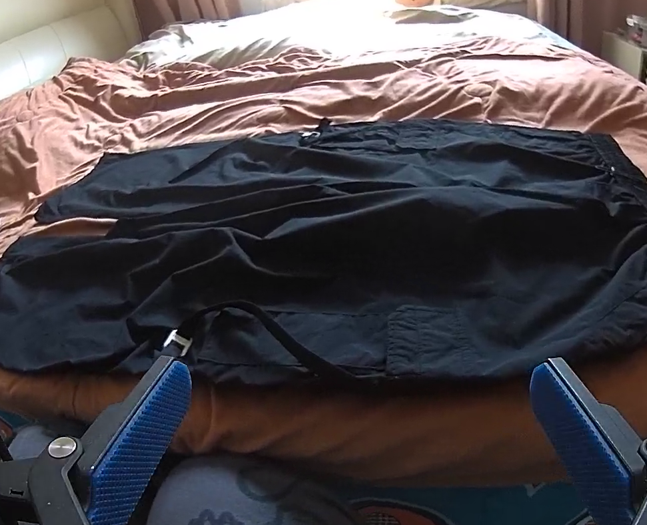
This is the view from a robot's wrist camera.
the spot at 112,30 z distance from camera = 149.3 cm
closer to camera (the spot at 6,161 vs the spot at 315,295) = the spot at 315,295
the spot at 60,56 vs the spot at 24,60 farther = the spot at 60,56
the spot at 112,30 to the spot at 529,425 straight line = 199.9 cm
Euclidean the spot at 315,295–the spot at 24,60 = 145.6 cm
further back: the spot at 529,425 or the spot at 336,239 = the spot at 336,239
